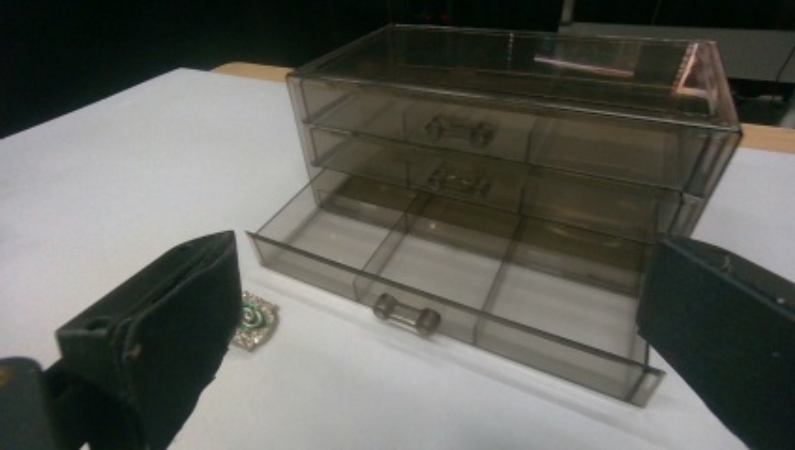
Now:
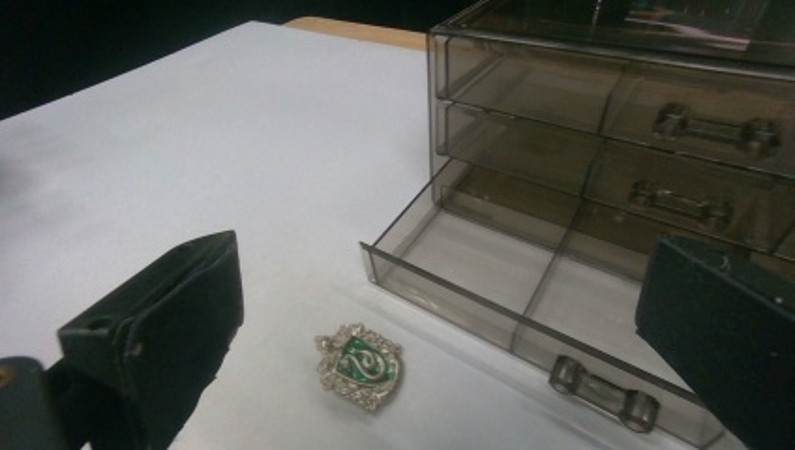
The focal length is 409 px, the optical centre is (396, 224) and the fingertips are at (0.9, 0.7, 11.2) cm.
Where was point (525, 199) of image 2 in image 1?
[378, 194]
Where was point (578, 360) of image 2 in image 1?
[393, 295]
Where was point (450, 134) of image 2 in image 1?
[320, 149]
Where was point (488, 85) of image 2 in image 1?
[349, 113]
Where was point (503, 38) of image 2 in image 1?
[345, 79]
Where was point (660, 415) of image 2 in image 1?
[443, 324]
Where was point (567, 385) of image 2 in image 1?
[383, 311]
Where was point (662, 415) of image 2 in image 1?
[445, 324]
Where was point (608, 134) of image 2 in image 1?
[409, 140]
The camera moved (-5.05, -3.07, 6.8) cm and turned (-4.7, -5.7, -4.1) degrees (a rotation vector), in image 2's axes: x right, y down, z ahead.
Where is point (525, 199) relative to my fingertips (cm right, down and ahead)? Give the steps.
In image 1: (378, 194)
Lens distortion: small
Corrected for the turn = (378, 194) rotated by (4.7, 5.7, 4.1) degrees = (422, 160)
Disparity in x = 422 − 525 = -103 px
Pixels from centre = 422 − 396 = 26 px
Depth = (focal length × move right − pixels from centre × move ahead) / disparity = (409 × (-5.05) − 26 × 6.8) / (-103) = (-2065.45 − 176.8) / (-103) = -2242.25 / (-103) = 21.8 cm
Right of the camera = (x − centre x) × depth / focal length = (525 − 396) × 21.8 / 409 = 6.9 cm
Down from the camera = (y − centre y) × depth / focal length = (199 − 224) × 21.8 / 409 = -1.3 cm
Offset = (right, down, depth) − fingertips = (6.9, -1.3, 21.8) − (0.9, 0.7, 11.2) = (6.0, -2.0, 10.6) cm
Between the fingers? no
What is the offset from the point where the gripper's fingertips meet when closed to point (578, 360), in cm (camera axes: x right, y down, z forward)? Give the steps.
In image 1: (393, 295)
Lens distortion: small
Corrected for the turn = (393, 295) rotated by (4.7, 5.7, 4.1) degrees = (430, 262)
Disparity in x = 430 − 578 = -148 px
Pixels from centre = 430 − 396 = 34 px
Depth = (focal length × move right − pixels from centre × move ahead) / disparity = (409 × (-5.05) − 34 × 6.8) / (-148) = (-2065.45 − 231.2) / (-148) = -2296.65 / (-148) = 15.5 cm
Right of the camera = (x − centre x) × depth / focal length = (578 − 396) × 15.5 / 409 = 6.9 cm
Down from the camera = (y − centre y) × depth / focal length = (360 − 224) × 15.5 / 409 = 5.2 cm
Offset = (right, down, depth) − fingertips = (6.9, 5.2, 15.5) − (0.9, 0.7, 11.2) = (6.0, 4.5, 4.3) cm
Between the fingers? no
